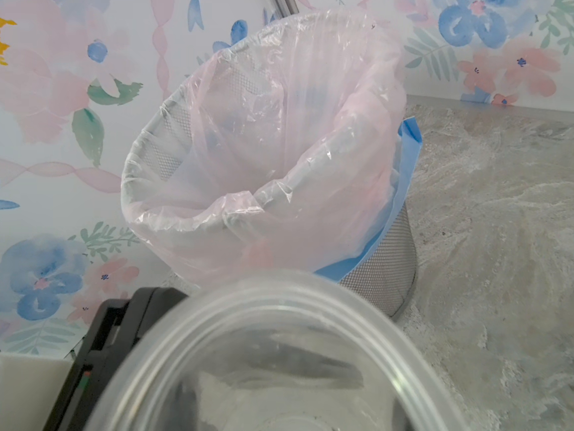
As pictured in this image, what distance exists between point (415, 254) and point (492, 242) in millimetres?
96

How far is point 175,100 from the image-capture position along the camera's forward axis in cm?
39.0

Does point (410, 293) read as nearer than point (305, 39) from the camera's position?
No

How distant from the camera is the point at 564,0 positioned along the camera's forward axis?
40.9 cm

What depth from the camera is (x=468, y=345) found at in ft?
1.179

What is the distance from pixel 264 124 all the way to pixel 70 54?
0.344 metres

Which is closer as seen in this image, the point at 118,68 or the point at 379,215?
the point at 379,215

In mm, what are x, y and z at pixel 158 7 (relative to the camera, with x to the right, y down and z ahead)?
(-223, -336, 600)

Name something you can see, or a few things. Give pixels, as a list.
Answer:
- empty jar (275, 415)

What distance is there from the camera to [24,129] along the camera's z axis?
524 millimetres

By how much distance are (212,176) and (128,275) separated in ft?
1.342

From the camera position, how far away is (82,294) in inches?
25.40

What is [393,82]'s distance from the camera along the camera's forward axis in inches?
8.89

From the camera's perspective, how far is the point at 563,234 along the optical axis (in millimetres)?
379

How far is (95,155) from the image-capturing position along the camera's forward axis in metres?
0.594

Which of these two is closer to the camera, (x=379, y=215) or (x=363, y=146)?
(x=363, y=146)

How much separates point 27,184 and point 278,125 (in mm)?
414

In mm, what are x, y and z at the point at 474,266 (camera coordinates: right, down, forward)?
(235, 60, 405)
